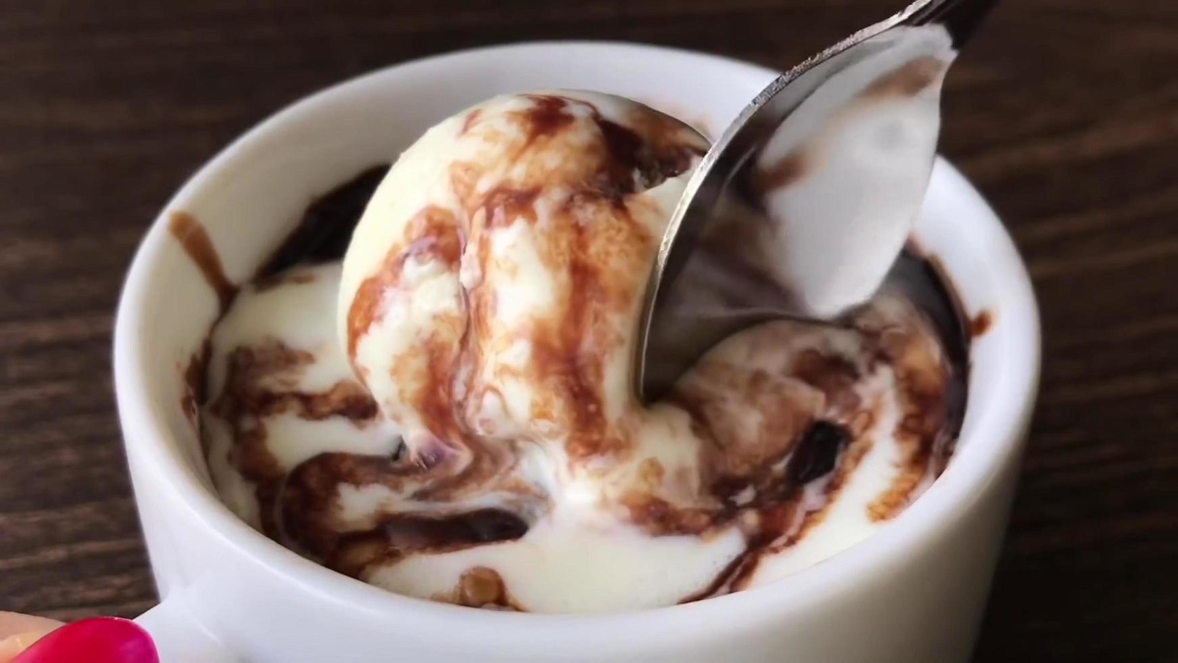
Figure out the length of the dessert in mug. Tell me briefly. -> Around 7.6 cm long.
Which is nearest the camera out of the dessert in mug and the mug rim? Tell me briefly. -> It's the mug rim.
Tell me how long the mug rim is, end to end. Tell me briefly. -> around 8.0 cm
